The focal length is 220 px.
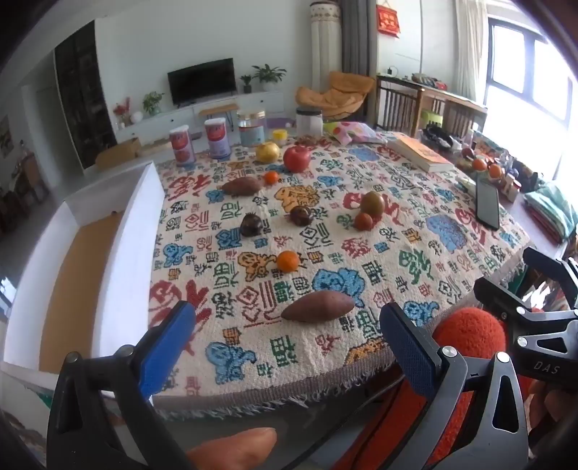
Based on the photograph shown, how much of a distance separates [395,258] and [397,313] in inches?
10.52

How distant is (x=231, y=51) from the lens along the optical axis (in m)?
2.028

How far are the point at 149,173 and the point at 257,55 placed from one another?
284.4 centimetres

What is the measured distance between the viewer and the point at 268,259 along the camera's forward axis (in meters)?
0.343

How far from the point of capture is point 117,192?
0.430 meters

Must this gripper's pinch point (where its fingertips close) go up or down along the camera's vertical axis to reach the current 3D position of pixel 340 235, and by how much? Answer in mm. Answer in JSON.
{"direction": "up", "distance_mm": 41}

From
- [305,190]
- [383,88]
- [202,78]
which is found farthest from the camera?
[202,78]

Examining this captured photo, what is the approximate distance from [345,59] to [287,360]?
3.126 metres

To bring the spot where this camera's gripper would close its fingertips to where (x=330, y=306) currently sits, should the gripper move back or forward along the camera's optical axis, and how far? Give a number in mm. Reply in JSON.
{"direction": "forward", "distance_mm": 113}

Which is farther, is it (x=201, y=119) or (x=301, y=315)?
(x=201, y=119)

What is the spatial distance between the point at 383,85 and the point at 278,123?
135.5 cm

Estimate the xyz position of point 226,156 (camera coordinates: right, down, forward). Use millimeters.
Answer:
(-183, -253, 634)

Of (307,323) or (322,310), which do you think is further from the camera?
(307,323)

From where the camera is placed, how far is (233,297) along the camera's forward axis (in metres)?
0.297

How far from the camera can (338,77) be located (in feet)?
6.746

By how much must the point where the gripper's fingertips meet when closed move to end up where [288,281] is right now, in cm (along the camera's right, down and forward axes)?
(0.3, 2.4, 18.2)

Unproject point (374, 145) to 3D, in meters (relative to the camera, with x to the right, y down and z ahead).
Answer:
(0.298, -0.316, 0.666)

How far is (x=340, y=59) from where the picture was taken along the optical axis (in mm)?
2117

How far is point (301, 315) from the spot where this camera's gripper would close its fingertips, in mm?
136

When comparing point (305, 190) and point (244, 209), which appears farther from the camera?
point (305, 190)

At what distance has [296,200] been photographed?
44.7cm

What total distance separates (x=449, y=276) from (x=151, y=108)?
3.318 m

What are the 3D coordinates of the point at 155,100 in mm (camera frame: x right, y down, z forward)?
(-1724, -1826, 2135)

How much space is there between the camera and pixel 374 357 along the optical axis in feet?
0.748

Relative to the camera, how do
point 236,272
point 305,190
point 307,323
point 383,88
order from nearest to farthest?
1. point 307,323
2. point 236,272
3. point 305,190
4. point 383,88

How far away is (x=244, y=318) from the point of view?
0.274 metres

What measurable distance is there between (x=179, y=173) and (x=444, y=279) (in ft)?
2.257
